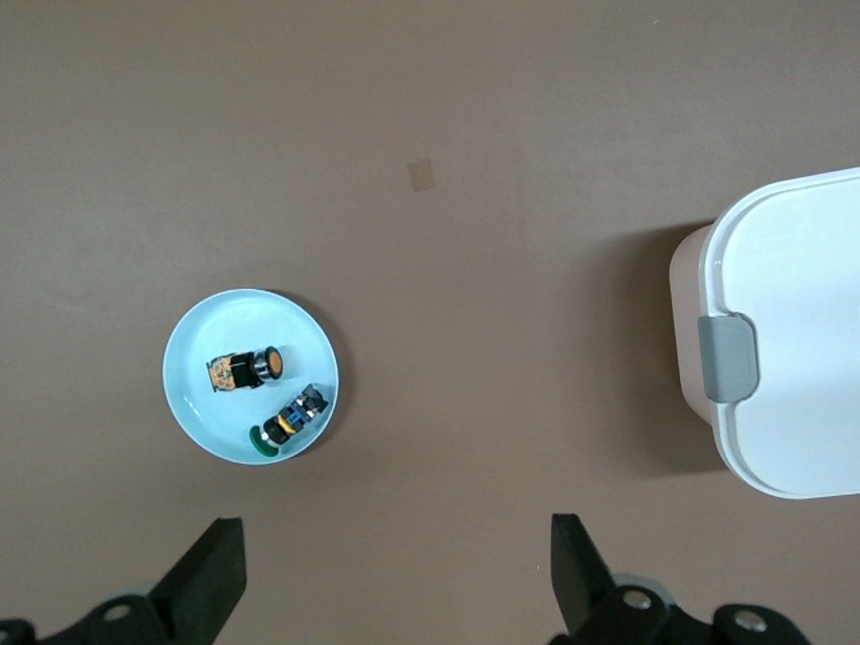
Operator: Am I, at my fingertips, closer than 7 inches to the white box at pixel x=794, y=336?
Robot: no
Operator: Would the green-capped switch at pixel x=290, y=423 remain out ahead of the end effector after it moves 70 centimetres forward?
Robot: no
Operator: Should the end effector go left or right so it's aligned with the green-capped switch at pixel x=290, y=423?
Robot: The green-capped switch at pixel x=290, y=423? left.
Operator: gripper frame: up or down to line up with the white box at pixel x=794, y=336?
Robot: Shift up.
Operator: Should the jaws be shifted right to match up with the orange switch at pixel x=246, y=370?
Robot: no
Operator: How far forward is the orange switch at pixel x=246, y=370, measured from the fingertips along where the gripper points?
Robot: About 0.356 metres along the axis.
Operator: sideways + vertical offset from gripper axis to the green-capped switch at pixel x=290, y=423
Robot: Move 0.133 metres left and 0.064 metres down.
